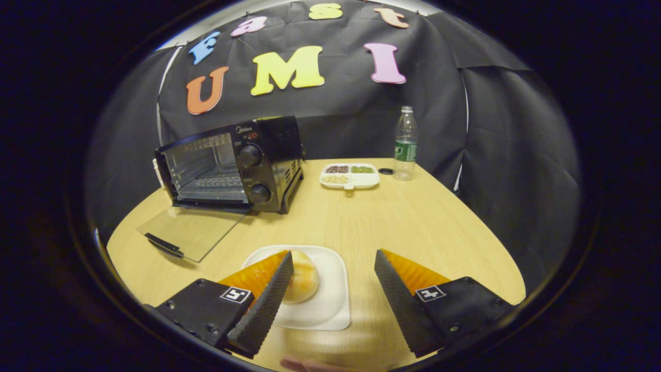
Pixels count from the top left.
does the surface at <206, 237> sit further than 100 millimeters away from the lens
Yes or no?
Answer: yes
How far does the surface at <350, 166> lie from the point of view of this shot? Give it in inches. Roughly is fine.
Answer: 20 inches
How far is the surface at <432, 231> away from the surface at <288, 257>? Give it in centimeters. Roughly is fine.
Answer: 23 centimeters
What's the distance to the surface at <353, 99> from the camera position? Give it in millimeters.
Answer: 614 millimeters
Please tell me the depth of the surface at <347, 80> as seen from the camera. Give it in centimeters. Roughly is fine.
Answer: 57 centimeters
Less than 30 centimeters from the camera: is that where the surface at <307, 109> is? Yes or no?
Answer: no
